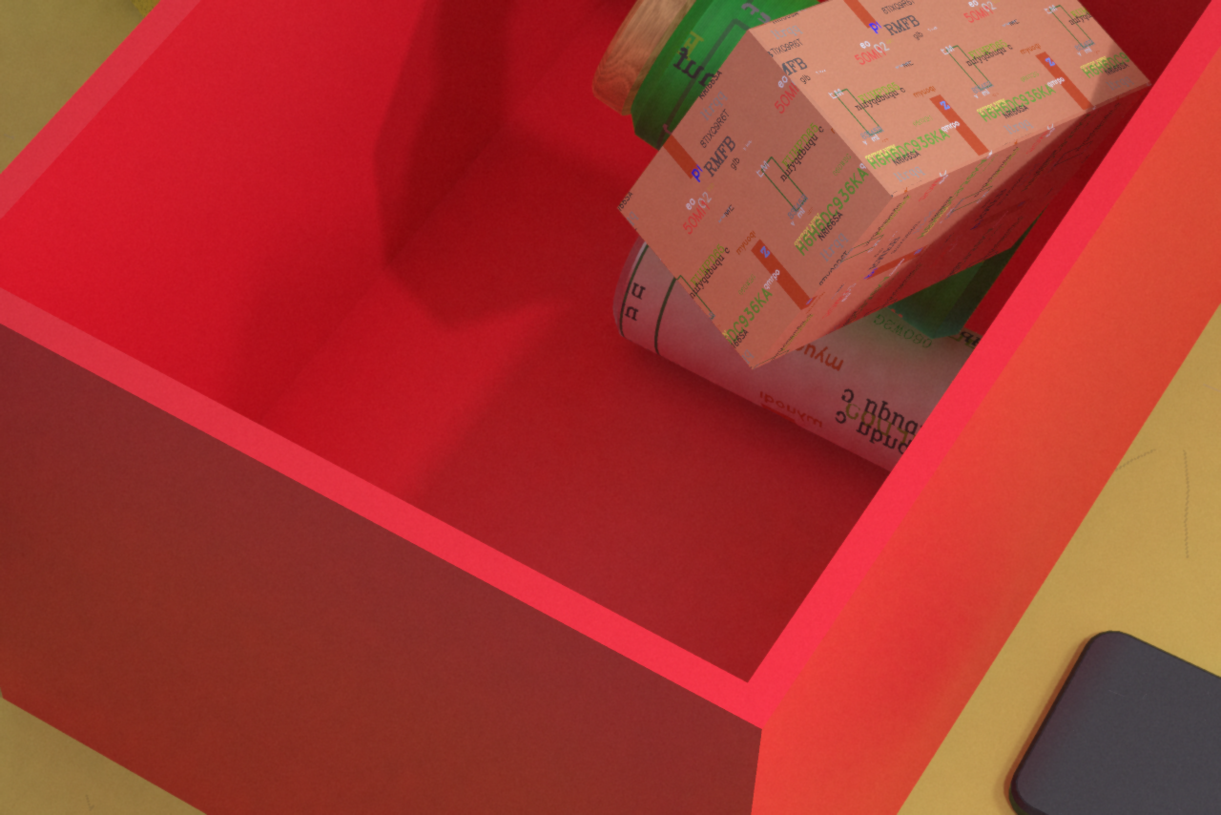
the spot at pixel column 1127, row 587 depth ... 1.131 m
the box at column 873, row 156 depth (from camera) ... 0.925 m
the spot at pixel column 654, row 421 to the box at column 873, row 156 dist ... 0.251 m
